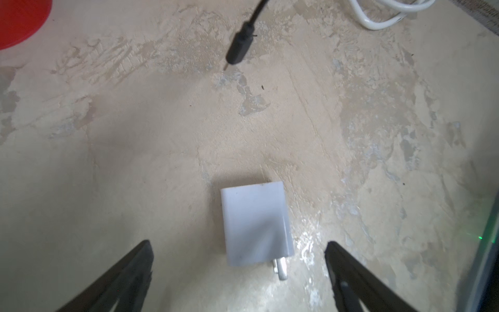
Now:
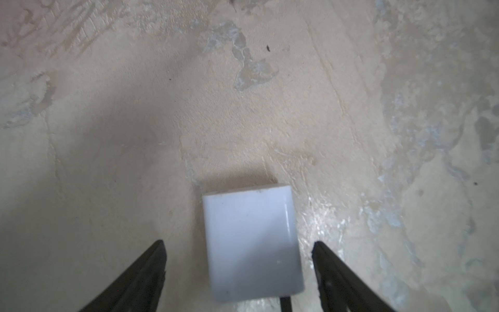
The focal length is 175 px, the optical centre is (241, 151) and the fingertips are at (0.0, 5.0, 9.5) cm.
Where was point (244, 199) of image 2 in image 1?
[252, 190]
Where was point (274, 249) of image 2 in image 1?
[274, 226]
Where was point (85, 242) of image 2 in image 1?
[117, 233]
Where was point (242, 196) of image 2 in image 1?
[250, 188]
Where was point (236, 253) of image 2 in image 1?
[246, 229]
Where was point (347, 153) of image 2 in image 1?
[319, 162]
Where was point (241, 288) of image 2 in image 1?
[251, 254]
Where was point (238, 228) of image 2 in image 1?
[247, 211]
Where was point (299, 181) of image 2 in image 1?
[287, 182]
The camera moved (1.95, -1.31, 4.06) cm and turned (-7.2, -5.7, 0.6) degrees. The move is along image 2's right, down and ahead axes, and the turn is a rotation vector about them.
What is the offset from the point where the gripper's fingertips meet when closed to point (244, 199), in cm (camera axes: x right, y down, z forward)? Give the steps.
In image 1: (252, 190)
Lens distortion: small
Without the rotation = (252, 190) rotated by (7.2, 5.7, -0.6) degrees = (270, 168)
Disparity in y = 168 - 199 = -31 px
Pixels from centre = 168 - 151 = 17 px
Depth = (focal length * move down - pixels from centre * move ahead) / disparity = (175 * (-1.31) - 17 * 4.06) / (-31) = (-229.25 - 69.02) / (-31) = -298.27 / (-31) = 9.6 cm
Right of the camera = (x - centre x) * depth / focal length = (244 - 241) * 9.6 / 175 = 0.2 cm
Down from the camera = (y - centre y) * depth / focal length = (199 - 151) * 9.6 / 175 = 2.6 cm
Offset = (right, down, depth) - fingertips = (0.2, 2.6, 9.6) - (0.0, 5.0, 9.5) = (0.2, -2.4, 0.1) cm
Would closing now pinch that exact spot? no
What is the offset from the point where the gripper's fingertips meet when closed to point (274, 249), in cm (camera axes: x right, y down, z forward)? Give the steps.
In image 1: (274, 226)
Lens distortion: small
Without the rotation = (274, 226) rotated by (7.2, 5.7, -0.6) degrees = (291, 202)
Disparity in y = 202 - 249 = -47 px
Pixels from centre = 202 - 151 = 51 px
Depth = (focal length * move down - pixels from centre * move ahead) / disparity = (175 * (-1.31) - 51 * 4.06) / (-47) = (-229.25 - 207.06) / (-47) = -436.31 / (-47) = 9.3 cm
Right of the camera ~ 1.7 cm
Down from the camera ~ 4.9 cm
Offset = (right, down, depth) - fingertips = (1.7, 4.9, 9.3) - (0.0, 5.0, 9.5) = (1.7, -0.1, -0.2) cm
Would closing now pinch that exact spot? yes
